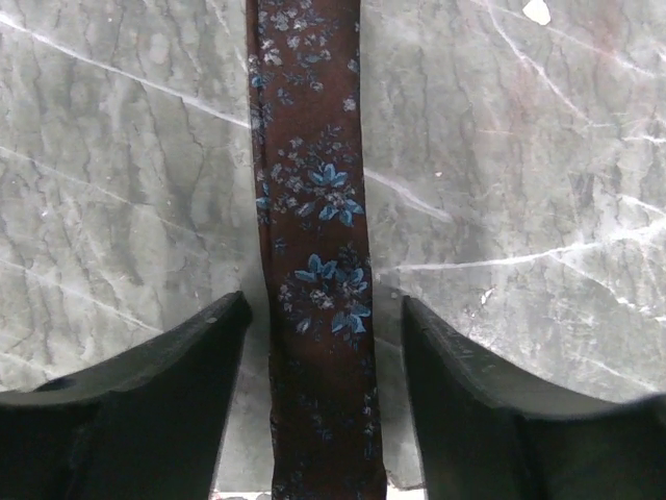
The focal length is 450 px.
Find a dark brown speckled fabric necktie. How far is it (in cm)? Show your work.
Location: (303, 30)
Edges: (261, 252), (367, 246)
Apparent size = sqrt((367 - 261)**2 + (252 - 246)**2) = 106 px
Actual size ~ 3.5 cm
Depth = focal length * actual size / apparent size = 450 * 3.5 / 106 = 14.9 cm
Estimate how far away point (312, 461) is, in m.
0.13
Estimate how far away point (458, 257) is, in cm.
15.7
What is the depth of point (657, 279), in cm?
16.1
